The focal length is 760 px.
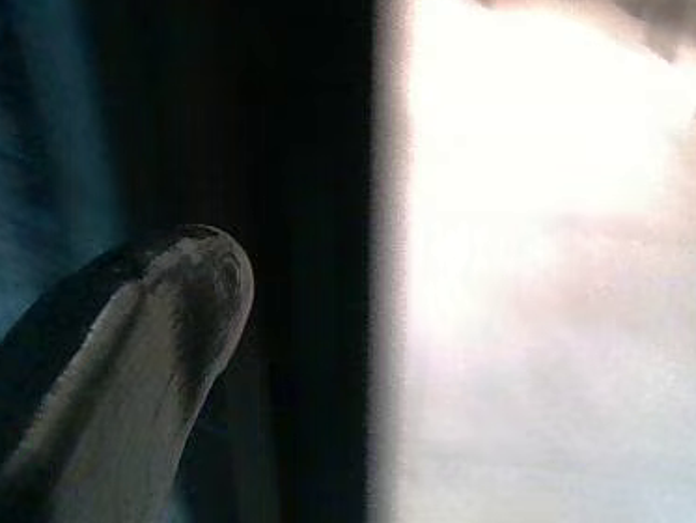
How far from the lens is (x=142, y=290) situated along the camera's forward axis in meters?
0.079

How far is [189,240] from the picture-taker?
0.318 feet

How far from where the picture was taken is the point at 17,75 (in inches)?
5.71

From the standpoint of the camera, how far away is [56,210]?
0.533 feet

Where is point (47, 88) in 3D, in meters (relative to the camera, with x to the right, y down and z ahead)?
(-0.058, -0.034, 0.147)

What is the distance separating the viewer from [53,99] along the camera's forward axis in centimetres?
14.9

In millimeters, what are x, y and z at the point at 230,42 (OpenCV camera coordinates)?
(-23, -42, 144)

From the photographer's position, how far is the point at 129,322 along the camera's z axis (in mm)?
75

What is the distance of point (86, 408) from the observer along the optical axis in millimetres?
66

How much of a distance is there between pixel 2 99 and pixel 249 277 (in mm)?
70

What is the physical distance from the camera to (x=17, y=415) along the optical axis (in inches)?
2.53

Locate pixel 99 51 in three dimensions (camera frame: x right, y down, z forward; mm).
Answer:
(-47, -40, 143)

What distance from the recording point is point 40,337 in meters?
0.072
